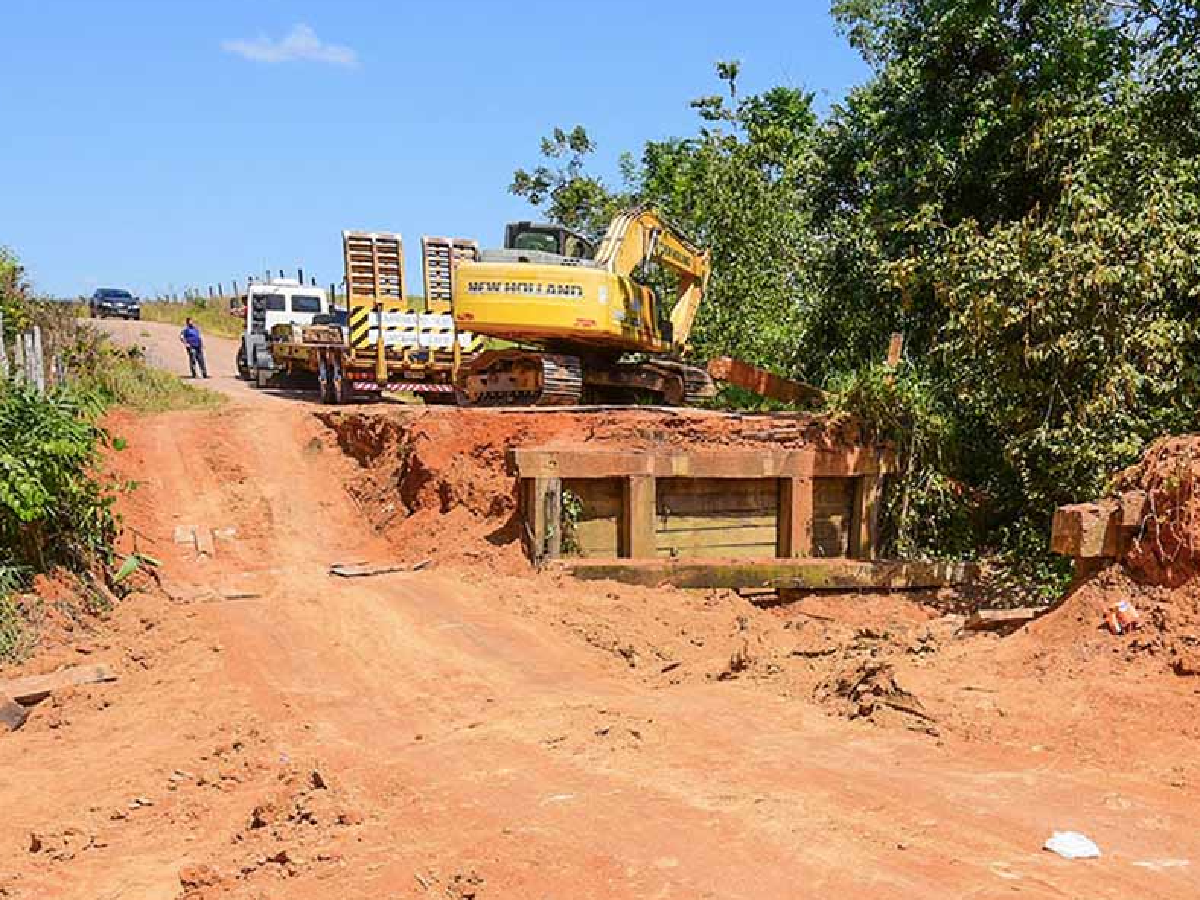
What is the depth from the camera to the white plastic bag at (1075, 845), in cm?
422.3
